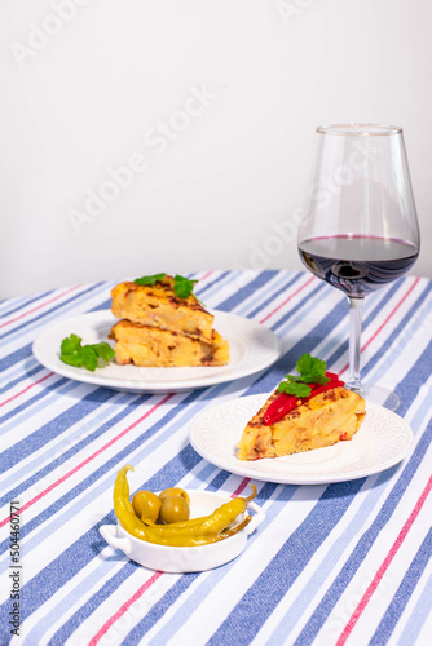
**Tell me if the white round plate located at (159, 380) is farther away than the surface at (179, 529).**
Yes

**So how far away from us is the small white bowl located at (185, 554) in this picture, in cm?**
It's about 81.5 cm away.

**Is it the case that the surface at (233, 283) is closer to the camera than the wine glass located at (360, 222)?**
No

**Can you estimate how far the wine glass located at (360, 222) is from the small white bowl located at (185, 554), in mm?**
roughly 324 mm

